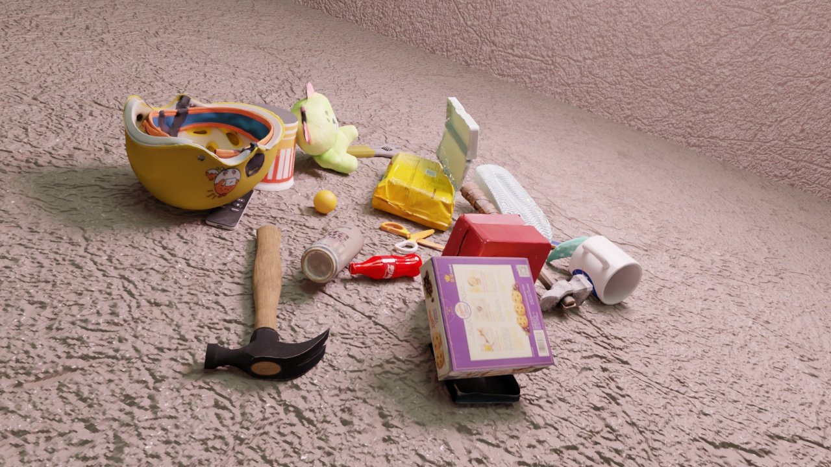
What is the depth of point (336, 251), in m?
0.830
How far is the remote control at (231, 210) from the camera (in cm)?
95.5
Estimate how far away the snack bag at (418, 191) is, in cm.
118.7
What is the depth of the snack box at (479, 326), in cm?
73.4
